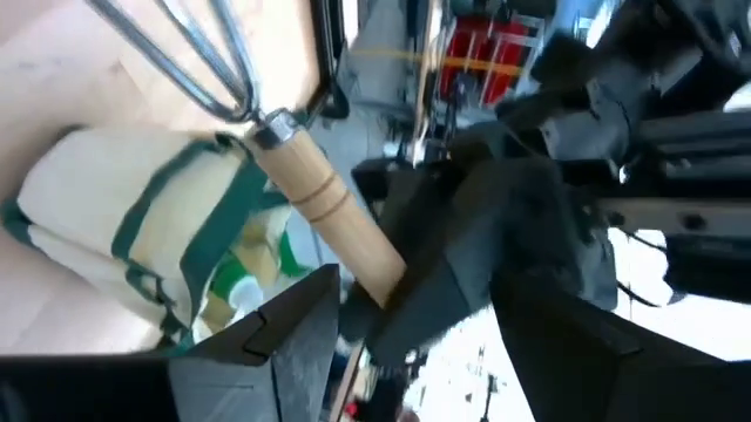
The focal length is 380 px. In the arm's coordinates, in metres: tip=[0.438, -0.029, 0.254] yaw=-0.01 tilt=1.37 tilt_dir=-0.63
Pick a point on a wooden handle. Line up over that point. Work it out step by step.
Wooden handle: at (298, 169)
Where the gripper would land: (361, 264)
Offset right in the image ≈ 0.012 m, after correcting for the viewing angle (in raw pixels, the point is left of the landing spot)
Offset up in the image ≈ 0.024 m
Image right, in the arm's axes = (cos(yaw), sin(yaw)) = (cos(-0.01), sin(-0.01)) = (1.000, -0.010)
Image up, in the arm's axes = (-sin(yaw), cos(yaw)) = (0.010, 1.000)
Move = offset right × image right + offset up × image up = 0.012 × (1.000, -0.010) + 0.024 × (0.010, 1.000) = (0.012, 0.024) m
Target = tip + move = (0.438, -0.029) + (0.012, 0.024) = (0.450, -0.005) m
Length of the move = √(0.012² + 0.024²) = 0.027 m
Already lined up (within 0.02 m)? 0.027 ≥ 0.02, so no
